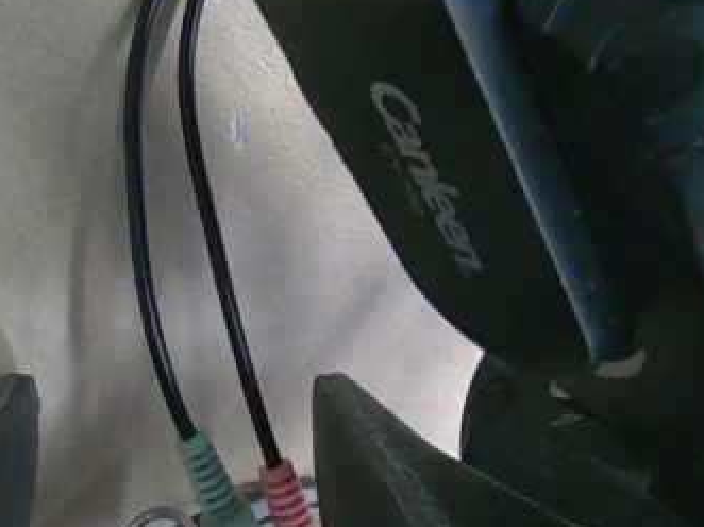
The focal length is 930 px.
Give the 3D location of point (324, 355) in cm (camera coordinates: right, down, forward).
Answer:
(-0.6, 1.9, 19.1)

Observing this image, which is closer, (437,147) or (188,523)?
(437,147)

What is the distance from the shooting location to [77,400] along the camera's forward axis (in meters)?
0.158

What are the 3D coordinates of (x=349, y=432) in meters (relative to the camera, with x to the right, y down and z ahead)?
(-0.001, 0.021, 0.115)

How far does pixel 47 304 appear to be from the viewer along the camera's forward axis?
0.147 meters

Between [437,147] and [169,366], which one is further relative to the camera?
[169,366]

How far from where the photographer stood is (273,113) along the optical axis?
6.28 inches

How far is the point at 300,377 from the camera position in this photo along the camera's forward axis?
189 millimetres

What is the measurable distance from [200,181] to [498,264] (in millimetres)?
80

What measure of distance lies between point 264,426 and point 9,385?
0.050 metres

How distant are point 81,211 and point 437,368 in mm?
99

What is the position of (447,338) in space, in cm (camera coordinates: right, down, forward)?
(2.0, 1.7, 21.2)

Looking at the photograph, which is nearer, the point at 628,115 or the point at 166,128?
the point at 628,115

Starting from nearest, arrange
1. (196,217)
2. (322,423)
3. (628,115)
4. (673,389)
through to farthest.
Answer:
(628,115), (673,389), (322,423), (196,217)

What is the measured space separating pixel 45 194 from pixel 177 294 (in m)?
0.033

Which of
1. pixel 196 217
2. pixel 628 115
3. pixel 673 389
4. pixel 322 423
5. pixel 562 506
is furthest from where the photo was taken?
pixel 196 217

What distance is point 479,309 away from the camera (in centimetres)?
8.7

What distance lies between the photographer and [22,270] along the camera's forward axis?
0.141m

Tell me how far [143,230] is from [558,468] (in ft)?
0.237

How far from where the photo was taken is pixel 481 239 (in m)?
0.077

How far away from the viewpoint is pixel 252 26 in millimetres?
150

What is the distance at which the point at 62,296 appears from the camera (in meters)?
0.148

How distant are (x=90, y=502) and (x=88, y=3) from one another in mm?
92
